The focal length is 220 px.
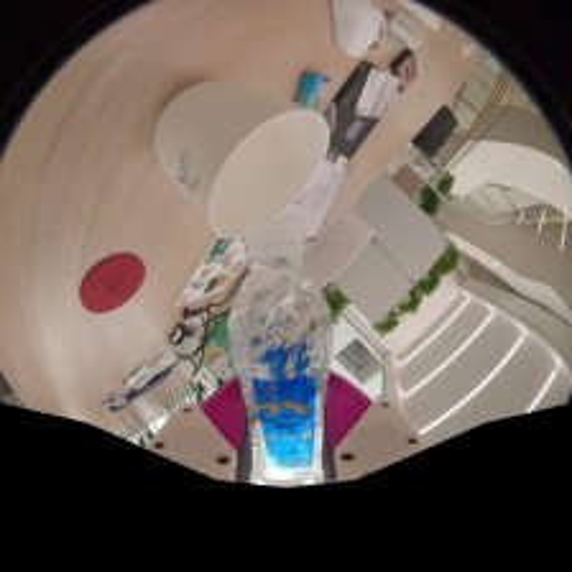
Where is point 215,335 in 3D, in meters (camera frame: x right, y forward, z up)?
(-0.233, 0.689, -0.166)

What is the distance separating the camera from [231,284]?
50.4 cm

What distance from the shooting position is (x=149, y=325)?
0.333 metres

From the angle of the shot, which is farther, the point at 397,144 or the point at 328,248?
the point at 328,248

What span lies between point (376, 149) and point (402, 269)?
2.475 metres

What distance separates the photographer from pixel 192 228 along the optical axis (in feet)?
0.823

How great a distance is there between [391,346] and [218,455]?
24.069 ft

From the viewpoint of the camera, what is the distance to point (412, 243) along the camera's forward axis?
251.1 centimetres

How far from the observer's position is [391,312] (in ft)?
9.442

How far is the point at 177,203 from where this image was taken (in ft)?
0.649

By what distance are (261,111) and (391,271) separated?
2.923m

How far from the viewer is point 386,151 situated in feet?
1.861

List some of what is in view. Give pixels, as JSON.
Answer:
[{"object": "clear plastic water bottle", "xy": [282, 358]}, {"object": "white bin", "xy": [269, 167]}]

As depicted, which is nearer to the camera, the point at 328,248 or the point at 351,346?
the point at 328,248

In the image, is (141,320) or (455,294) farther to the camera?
(455,294)

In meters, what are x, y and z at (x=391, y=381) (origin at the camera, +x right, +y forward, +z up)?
(3.066, 5.580, -2.845)

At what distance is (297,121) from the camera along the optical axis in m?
0.111

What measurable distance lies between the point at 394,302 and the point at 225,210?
3002 mm
